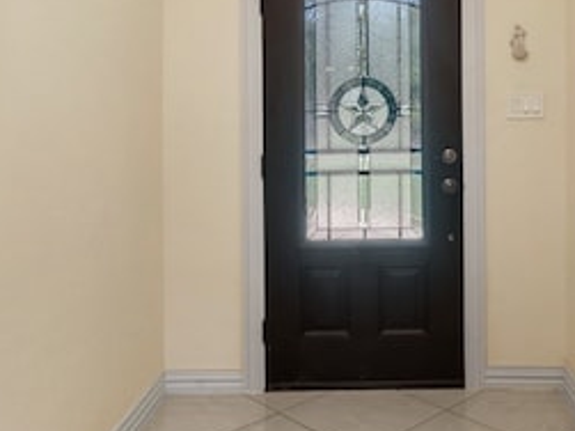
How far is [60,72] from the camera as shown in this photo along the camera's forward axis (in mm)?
2051

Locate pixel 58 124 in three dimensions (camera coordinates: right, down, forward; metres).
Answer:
(-0.70, -0.30, 2.06)

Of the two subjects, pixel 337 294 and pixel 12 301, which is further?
pixel 337 294

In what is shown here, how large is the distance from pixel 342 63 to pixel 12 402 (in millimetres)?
1778

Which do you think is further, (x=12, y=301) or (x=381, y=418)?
(x=381, y=418)

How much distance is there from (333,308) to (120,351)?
937 millimetres

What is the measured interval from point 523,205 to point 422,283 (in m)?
0.61

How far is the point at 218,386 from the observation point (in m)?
3.12

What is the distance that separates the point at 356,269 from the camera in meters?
2.96

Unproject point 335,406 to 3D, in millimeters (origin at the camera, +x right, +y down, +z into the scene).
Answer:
(248, 830, 2914)

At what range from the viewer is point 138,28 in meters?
2.60

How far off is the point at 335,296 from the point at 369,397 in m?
0.48

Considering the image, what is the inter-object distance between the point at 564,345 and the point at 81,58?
7.84 feet

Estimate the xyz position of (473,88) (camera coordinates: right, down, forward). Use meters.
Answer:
(0.87, -0.59, 2.67)

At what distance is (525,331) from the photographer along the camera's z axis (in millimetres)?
2845

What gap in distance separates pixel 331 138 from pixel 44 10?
1373mm

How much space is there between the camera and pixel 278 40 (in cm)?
281

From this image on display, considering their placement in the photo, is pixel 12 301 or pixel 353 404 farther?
pixel 353 404

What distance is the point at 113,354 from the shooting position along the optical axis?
260 centimetres

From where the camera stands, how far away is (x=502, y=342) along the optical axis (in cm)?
288

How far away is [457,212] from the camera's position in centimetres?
281
